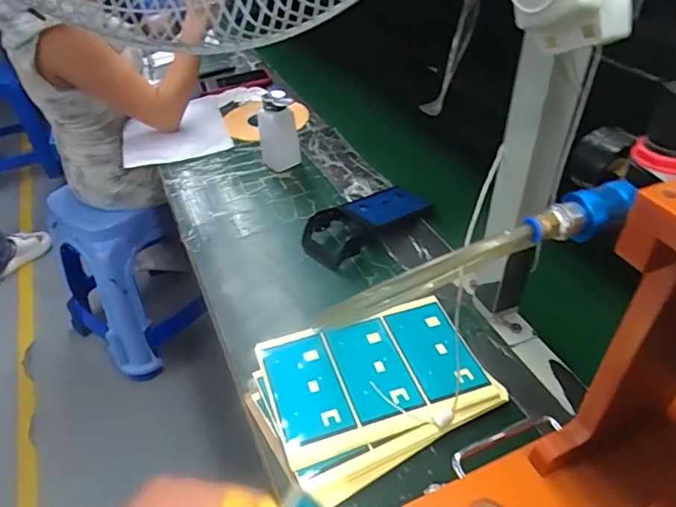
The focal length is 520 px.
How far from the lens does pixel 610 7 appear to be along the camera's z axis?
35.0 cm

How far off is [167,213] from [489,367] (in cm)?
87.8

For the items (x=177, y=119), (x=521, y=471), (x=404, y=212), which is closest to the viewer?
(x=521, y=471)

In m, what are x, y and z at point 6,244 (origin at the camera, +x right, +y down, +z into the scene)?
(-1.138, -0.029, 1.786)

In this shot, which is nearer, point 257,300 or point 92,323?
point 257,300

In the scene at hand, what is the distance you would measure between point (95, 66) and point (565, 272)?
0.799 metres

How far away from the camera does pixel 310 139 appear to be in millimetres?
960

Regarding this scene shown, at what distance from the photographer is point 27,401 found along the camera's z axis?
1.538m

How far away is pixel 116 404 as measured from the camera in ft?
4.892

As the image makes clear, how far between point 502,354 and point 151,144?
0.736 m

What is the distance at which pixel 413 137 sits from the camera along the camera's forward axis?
3.179 feet

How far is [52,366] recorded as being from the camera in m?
1.529

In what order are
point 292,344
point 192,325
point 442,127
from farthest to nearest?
point 192,325 > point 442,127 > point 292,344

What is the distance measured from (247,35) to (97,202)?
102.9 centimetres

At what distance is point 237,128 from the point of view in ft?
3.404

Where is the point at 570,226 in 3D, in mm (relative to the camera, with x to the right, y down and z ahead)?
(123, -14, 275)

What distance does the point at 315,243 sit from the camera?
752 mm

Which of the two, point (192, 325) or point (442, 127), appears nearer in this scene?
point (442, 127)

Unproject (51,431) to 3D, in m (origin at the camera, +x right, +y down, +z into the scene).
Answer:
(-0.838, 0.521, 1.524)

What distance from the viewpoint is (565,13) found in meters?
0.359

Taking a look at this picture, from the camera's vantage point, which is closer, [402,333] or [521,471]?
[521,471]

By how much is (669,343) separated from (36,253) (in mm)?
1883

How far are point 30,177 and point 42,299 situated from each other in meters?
0.873
